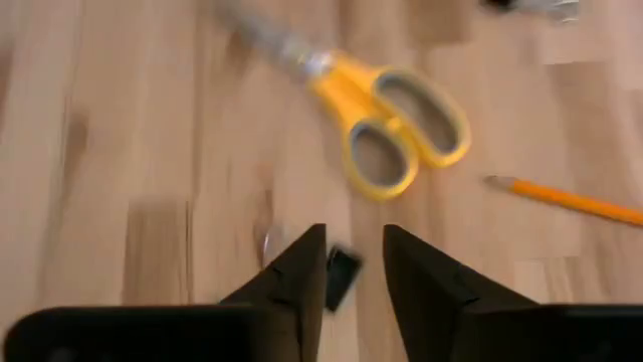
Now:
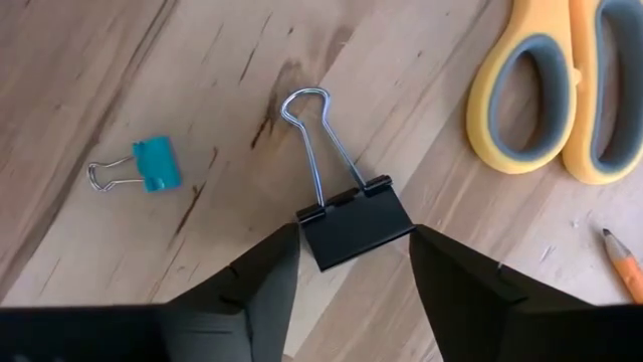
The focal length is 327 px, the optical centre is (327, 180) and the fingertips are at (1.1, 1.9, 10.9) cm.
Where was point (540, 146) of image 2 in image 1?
[403, 168]
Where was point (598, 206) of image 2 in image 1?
[473, 169]
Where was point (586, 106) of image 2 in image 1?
[412, 132]
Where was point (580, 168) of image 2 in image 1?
[437, 161]
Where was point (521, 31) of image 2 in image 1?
[346, 128]
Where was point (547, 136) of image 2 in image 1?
[402, 161]
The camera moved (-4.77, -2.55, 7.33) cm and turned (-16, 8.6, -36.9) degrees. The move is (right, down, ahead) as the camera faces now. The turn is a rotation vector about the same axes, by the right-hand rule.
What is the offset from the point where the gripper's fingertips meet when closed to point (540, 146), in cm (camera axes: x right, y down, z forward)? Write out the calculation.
Match in image 1: (403, 168)
Lens distortion: small
Corrected for the turn = (403, 168) rotated by (16, -8.6, 36.9) degrees = (378, 115)
Shift in x = 378 - 540 = -162 px
Pixels from centre = 378 - 327 = 51 px
Depth = (focal length * move right - pixels from centre * move ahead) / shift = (327 * (-4.77) - 51 * 7.33) / (-162) = (-1559.79 - 373.83) / (-162) = -1933.62 / (-162) = 11.9 cm
Right of the camera = (x - centre x) * depth / focal length = (540 - 327) * 11.9 / 327 = 7.8 cm
Down from the camera = (y - centre y) * depth / focal length = (146 - 180) * 11.9 / 327 = -1.2 cm
Offset = (right, down, depth) - fingertips = (7.8, -1.2, 11.9) - (1.1, 1.9, 10.9) = (6.7, -3.1, 1.0) cm
If I closed now, would that point be between the fingertips? no
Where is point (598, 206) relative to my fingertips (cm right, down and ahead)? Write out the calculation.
Match in image 1: (473, 169)
Lens distortion: small
Corrected for the turn = (473, 169) rotated by (16, -8.6, 36.9) degrees = (428, 157)
Shift in x = 428 - 598 = -170 px
Pixels from centre = 428 - 327 = 101 px
Depth = (focal length * move right - pixels from centre * move ahead) / shift = (327 * (-4.77) - 101 * 7.33) / (-170) = (-1559.79 - 740.33) / (-170) = -2300.12 / (-170) = 13.5 cm
Right of the camera = (x - centre x) * depth / focal length = (598 - 327) * 13.5 / 327 = 11.2 cm
Down from the camera = (y - centre y) * depth / focal length = (206 - 180) * 13.5 / 327 = 1.1 cm
Offset = (right, down, depth) - fingertips = (11.2, 1.1, 13.5) - (1.1, 1.9, 10.9) = (10.1, -0.8, 2.6) cm
If I closed now, would that point be between the fingertips? no
